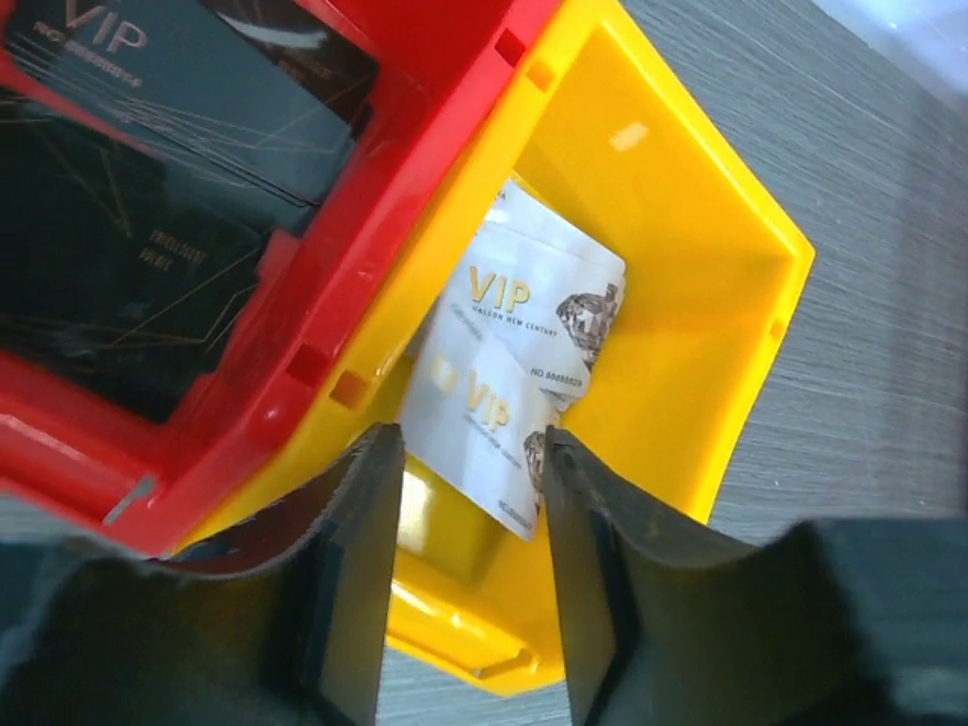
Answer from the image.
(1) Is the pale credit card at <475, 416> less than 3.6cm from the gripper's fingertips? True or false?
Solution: False
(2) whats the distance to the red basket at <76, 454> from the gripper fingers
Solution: Around 8.8cm, I'd say.
